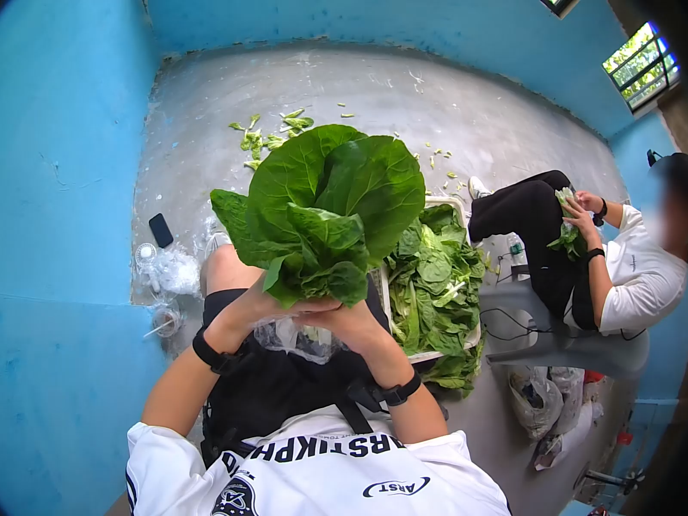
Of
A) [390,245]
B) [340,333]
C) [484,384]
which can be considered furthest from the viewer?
[484,384]

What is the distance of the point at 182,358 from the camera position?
0.277 metres

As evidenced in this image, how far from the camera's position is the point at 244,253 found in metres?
0.302

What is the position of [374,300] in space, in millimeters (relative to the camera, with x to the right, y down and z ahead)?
(59, 82, 505)

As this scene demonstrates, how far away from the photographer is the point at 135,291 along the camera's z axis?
79.4 cm

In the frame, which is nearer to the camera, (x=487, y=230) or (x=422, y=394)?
(x=422, y=394)

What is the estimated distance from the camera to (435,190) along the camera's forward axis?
48.22 inches

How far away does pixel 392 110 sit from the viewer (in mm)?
1276

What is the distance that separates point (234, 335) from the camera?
0.299 meters

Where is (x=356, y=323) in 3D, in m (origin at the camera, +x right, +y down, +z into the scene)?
(0.016, 0.079, 0.316)

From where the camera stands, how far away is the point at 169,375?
0.260 metres

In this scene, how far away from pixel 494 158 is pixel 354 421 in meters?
1.629

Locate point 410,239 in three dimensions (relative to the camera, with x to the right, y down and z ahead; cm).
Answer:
(18.7, -5.1, 72.4)

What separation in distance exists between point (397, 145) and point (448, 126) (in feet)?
4.749

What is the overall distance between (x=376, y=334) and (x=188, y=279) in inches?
29.36

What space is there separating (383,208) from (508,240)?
1364 millimetres

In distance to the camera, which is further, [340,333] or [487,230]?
[487,230]

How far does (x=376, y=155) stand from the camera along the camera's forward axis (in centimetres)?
20.2

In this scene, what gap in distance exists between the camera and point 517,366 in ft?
3.458

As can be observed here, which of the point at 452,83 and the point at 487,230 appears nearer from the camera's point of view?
the point at 487,230

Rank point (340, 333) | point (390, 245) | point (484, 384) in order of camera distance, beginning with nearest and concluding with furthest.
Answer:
1. point (390, 245)
2. point (340, 333)
3. point (484, 384)

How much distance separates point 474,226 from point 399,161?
101.3 centimetres

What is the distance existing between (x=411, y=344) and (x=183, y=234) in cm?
95.3
